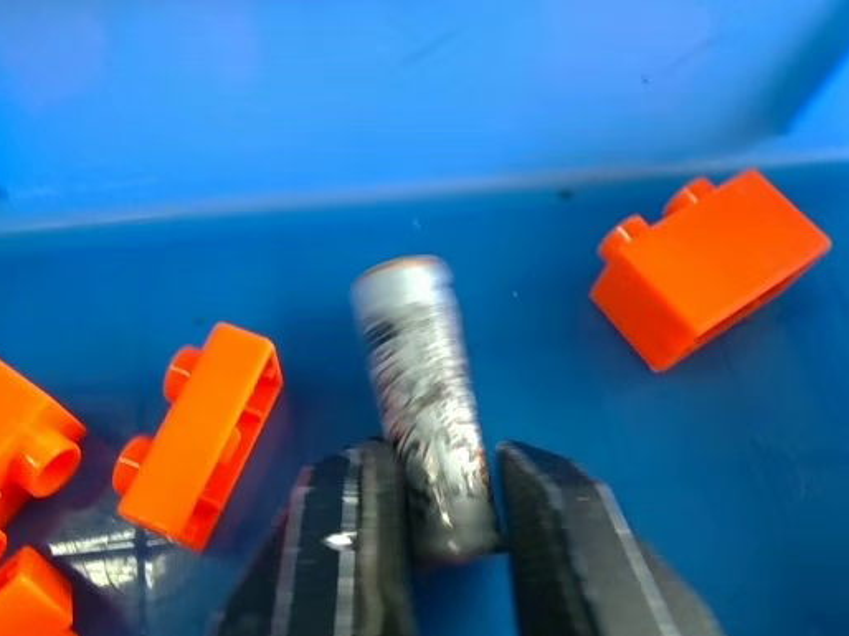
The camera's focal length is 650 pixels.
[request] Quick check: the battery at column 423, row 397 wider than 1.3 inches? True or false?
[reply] False.
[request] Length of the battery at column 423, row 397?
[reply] 1.8 inches.
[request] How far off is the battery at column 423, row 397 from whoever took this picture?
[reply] 3.7 inches.
